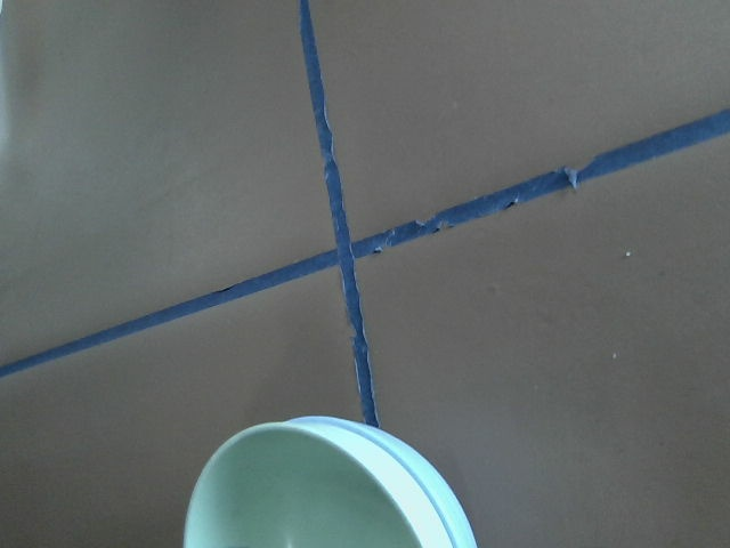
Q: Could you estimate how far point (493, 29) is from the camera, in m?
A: Somewhere near 0.276 metres.
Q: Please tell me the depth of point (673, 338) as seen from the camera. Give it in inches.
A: Depth: 8.6 inches.
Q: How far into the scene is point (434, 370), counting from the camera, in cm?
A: 26.9 centimetres, roughly.
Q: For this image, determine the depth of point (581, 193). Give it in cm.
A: The camera is 24.3 centimetres from point (581, 193).
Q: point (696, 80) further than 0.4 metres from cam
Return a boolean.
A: false
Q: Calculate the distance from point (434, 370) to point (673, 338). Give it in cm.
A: They're about 10.8 centimetres apart.
